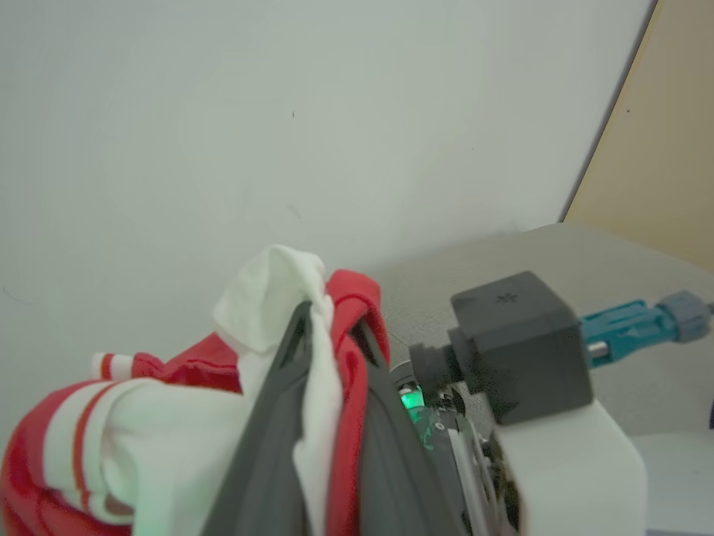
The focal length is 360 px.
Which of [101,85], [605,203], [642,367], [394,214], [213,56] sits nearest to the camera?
[101,85]

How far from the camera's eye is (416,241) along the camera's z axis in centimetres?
96.7

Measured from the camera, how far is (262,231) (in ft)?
2.058

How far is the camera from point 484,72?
0.852m

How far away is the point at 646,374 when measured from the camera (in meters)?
0.528

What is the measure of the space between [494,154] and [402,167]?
36.5 cm

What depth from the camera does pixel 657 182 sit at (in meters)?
1.282

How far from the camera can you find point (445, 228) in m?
1.028

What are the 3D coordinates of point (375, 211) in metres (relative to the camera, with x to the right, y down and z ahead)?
(0.040, -0.123, 0.811)

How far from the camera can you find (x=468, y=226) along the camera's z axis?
3.651ft

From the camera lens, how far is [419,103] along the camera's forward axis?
0.758 metres

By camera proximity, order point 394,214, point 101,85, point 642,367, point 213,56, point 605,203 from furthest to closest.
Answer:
point 605,203
point 394,214
point 642,367
point 213,56
point 101,85

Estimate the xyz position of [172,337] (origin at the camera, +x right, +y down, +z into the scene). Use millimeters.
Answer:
(-315, 119, 584)

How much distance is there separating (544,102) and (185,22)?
1006 millimetres

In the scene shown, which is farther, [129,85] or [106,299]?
[106,299]

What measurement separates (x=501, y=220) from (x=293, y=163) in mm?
856

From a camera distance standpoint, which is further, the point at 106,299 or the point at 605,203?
the point at 605,203

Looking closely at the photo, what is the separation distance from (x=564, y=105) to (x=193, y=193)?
1161 mm

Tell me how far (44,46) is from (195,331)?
1.447 feet

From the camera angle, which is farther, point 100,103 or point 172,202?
point 172,202

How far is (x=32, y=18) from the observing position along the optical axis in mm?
325

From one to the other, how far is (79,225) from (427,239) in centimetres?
78.4

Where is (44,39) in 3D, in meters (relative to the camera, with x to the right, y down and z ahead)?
(-0.323, -0.240, 0.339)
